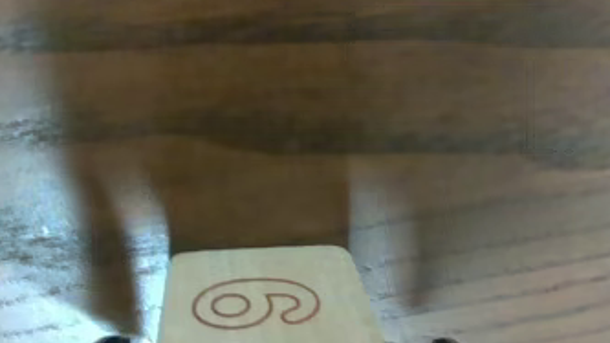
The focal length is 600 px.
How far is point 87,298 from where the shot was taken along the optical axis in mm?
98

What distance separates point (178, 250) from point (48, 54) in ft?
0.12

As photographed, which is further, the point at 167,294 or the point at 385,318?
the point at 385,318

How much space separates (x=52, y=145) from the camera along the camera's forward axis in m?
0.09

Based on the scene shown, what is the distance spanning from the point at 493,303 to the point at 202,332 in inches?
2.24

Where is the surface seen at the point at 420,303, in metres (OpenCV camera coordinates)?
(0.020, 0.023, 0.107)

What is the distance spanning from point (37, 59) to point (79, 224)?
27mm

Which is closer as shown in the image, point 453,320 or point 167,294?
point 167,294

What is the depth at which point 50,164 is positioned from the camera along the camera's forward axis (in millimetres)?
88

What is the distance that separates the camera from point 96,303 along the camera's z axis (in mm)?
98

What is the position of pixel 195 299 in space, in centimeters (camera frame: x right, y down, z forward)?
(-1.6, 1.8, 8.4)

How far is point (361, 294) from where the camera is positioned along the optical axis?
0.285ft

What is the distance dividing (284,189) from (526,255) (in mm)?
45

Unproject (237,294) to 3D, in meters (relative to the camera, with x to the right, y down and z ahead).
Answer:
(-0.010, 0.017, 0.085)

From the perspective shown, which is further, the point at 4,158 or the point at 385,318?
the point at 385,318

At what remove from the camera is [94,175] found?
0.293ft

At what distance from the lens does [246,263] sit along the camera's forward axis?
3.65 inches

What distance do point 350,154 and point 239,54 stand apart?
24 mm

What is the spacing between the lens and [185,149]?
0.294 feet

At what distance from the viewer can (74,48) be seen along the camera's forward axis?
0.08m

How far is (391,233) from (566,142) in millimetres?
32
